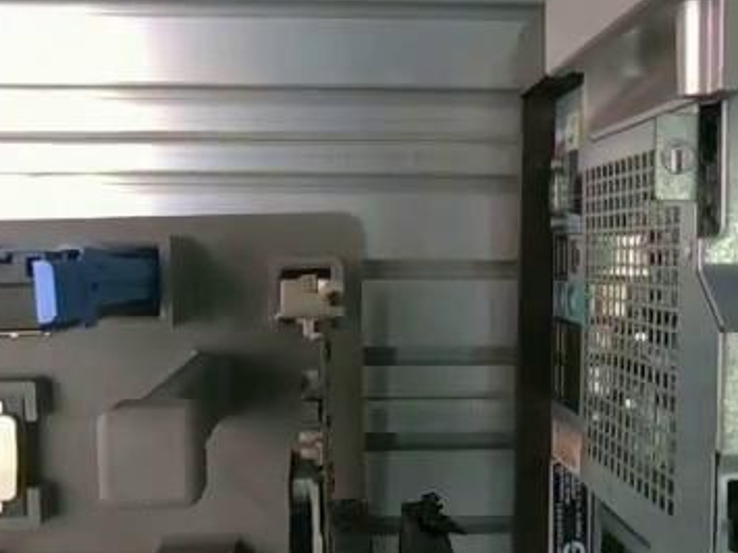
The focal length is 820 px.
Identify whichever of pixel column 412, row 396 and pixel column 13, row 310 lies farther from the camera.
Answer:
pixel column 412, row 396
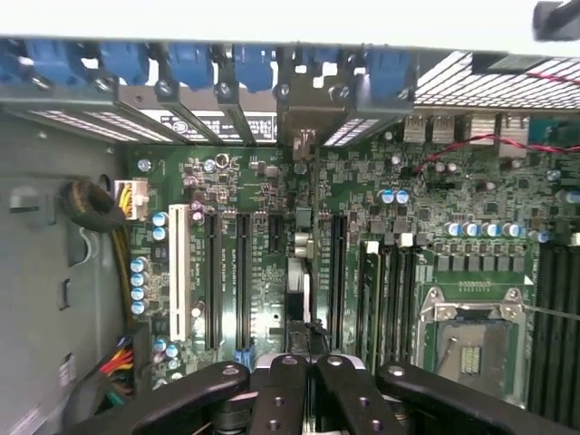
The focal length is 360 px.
Identify whichever of pixel column 315, row 90 and pixel column 452, row 312 lies farther from the camera.
Answer:
pixel column 452, row 312
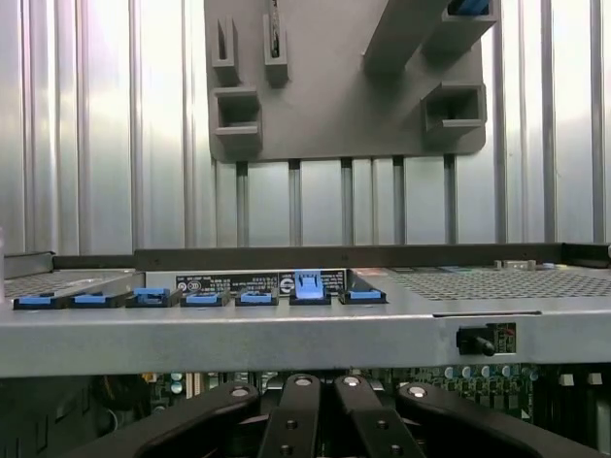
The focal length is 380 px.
Identify whichever of pixel column 303, row 160 and pixel column 597, row 285 lies farther from the camera.
Answer:
pixel column 303, row 160
